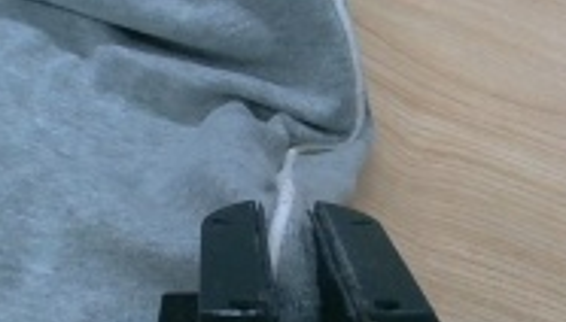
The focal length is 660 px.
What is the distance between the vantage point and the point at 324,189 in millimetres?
173

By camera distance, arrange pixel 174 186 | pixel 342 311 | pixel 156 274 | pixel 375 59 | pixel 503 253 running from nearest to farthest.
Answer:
pixel 342 311 → pixel 156 274 → pixel 174 186 → pixel 503 253 → pixel 375 59

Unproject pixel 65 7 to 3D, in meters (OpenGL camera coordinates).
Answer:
(-0.064, 0.045, -0.192)

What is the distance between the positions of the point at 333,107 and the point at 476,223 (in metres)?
0.053

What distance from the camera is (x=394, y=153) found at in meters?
0.201

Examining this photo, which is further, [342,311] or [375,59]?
[375,59]

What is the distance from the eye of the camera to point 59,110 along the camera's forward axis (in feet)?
0.598

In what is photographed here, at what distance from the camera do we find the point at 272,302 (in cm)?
8.2

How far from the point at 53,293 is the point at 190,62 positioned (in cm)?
7.5

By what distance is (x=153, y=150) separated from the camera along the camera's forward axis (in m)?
0.177

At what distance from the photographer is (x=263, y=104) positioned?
0.601 ft

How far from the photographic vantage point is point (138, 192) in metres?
0.165

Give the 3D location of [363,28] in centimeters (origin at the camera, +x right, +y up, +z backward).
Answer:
(2.7, 4.4, -23.1)

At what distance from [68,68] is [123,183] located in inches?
1.76

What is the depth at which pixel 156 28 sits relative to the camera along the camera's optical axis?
0.183m

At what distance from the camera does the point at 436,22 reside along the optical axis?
0.239 meters

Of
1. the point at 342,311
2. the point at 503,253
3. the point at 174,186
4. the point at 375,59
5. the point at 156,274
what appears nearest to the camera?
the point at 342,311

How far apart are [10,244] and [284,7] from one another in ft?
0.296

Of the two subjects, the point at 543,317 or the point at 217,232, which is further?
the point at 543,317

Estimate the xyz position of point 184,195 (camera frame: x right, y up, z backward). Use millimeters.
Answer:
(-24, -9, -161)

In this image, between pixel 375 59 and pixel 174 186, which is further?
pixel 375 59

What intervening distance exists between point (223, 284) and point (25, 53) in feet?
0.447

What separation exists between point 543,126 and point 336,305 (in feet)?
0.501
